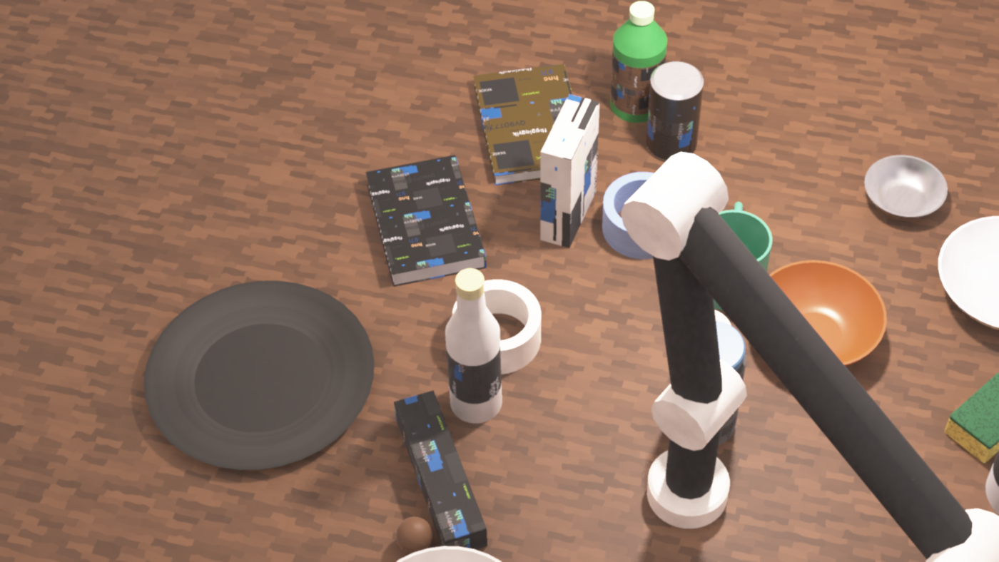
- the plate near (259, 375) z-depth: 2.03 m.
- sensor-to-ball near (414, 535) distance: 1.86 m.
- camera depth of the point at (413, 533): 1.86 m.
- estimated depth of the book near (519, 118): 2.25 m.
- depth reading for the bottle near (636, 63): 2.18 m.
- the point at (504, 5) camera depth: 2.41 m.
